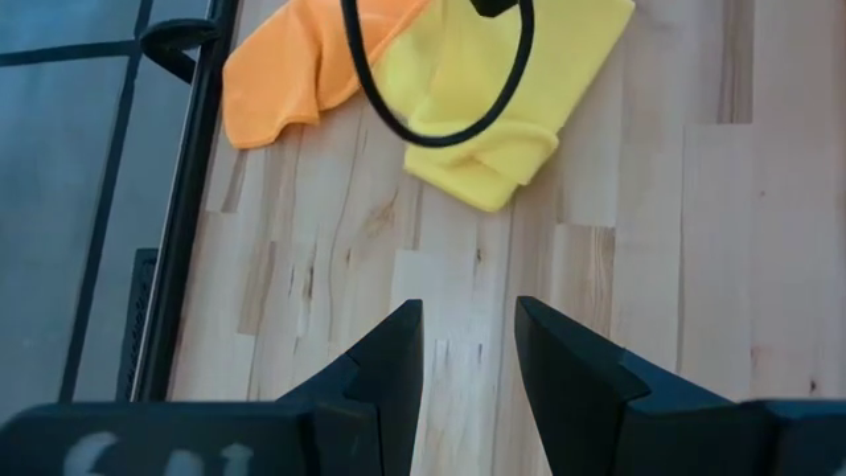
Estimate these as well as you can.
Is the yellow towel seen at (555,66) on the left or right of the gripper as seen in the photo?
Right.
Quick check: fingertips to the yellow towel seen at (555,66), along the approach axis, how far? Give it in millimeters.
~258 millimeters.
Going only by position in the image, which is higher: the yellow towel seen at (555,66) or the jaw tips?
The yellow towel seen at (555,66).
